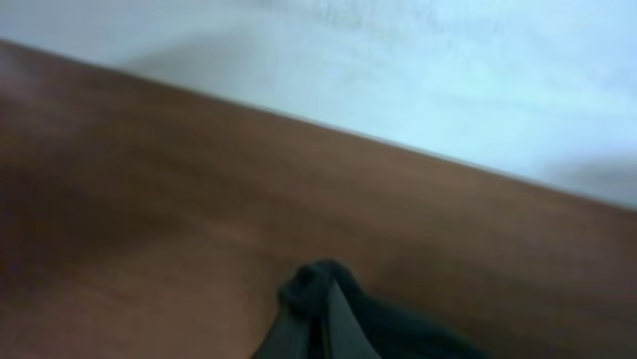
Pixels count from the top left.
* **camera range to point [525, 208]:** 29.5cm
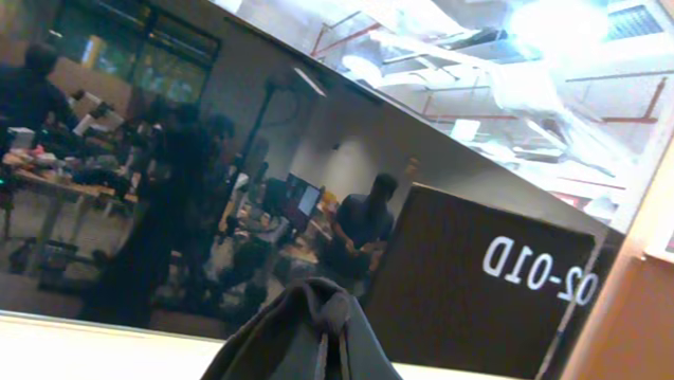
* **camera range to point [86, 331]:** 42.3cm
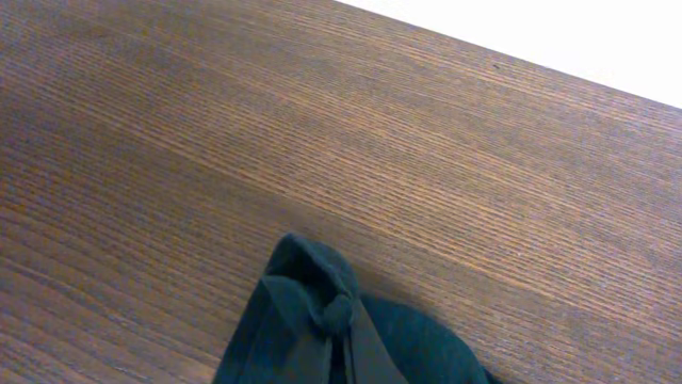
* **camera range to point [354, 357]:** 6.2cm
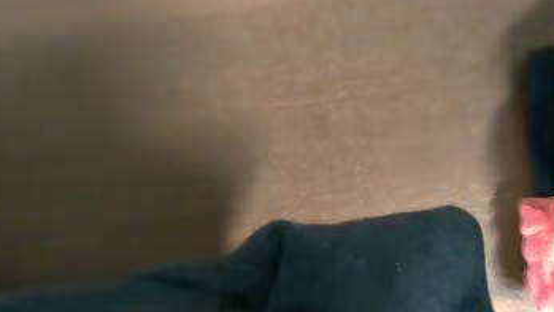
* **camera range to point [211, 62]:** 46.9cm
